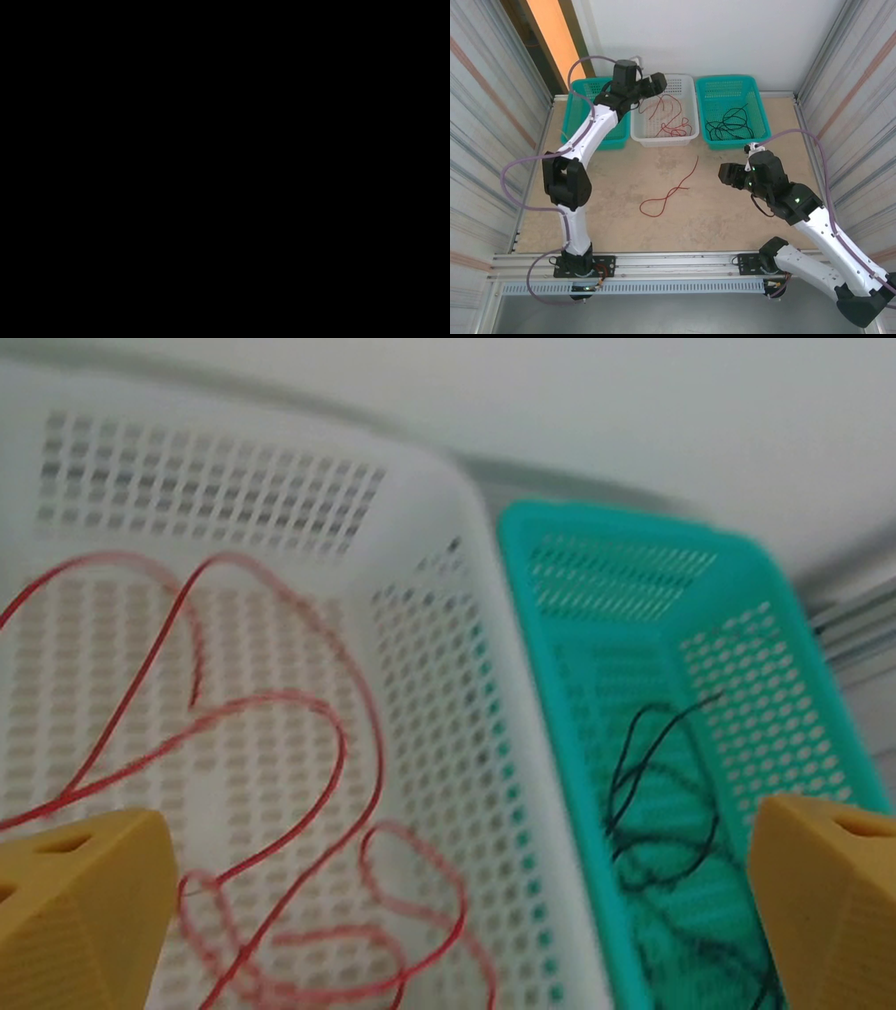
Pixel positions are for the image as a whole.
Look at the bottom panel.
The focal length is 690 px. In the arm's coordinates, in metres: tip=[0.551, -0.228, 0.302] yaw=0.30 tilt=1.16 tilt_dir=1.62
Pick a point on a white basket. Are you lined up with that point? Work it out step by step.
White basket: pixel (424, 604)
Where the gripper would land if lowered vertically: (120, 999)
Error right in the image ≈ 0.099 m
Error up in the image ≈ 0.194 m
Image right, in the arm's axes = (cos(yaw), sin(yaw)) = (cos(0.30), sin(0.30)) = (0.955, 0.296)
Image up, in the arm's axes = (-sin(yaw), cos(yaw)) = (-0.296, 0.955)
Move = error right × image right + error up × image up = 0.099 × (0.955, 0.296) + 0.194 × (-0.296, 0.955) = (0.037, 0.215) m
New position = tip + move = (0.551, -0.228) + (0.037, 0.215) = (0.588, -0.013) m
Length of the move = √(0.037² + 0.215²) = 0.218 m
Lined up (within 0.02 m)? 0.218 ≥ 0.02, so no
